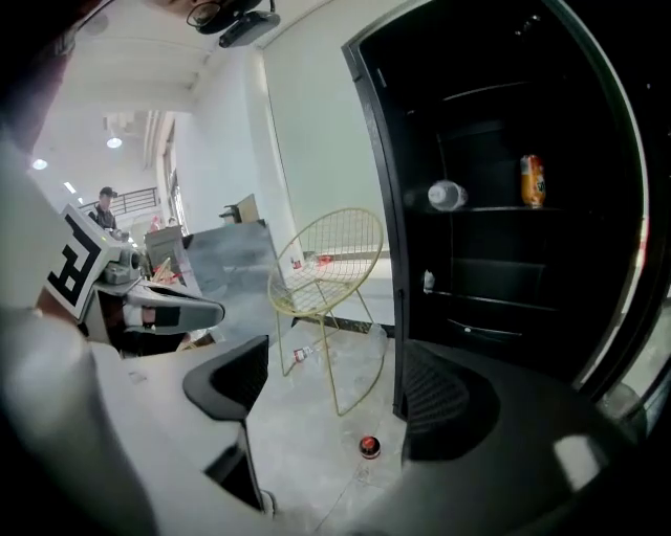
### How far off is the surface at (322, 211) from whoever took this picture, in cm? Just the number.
104

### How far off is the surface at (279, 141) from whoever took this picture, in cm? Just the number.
101

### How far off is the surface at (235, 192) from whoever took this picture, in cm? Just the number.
111

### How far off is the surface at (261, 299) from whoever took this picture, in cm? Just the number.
95

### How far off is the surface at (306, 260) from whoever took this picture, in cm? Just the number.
122

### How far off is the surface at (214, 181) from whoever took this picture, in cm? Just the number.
125

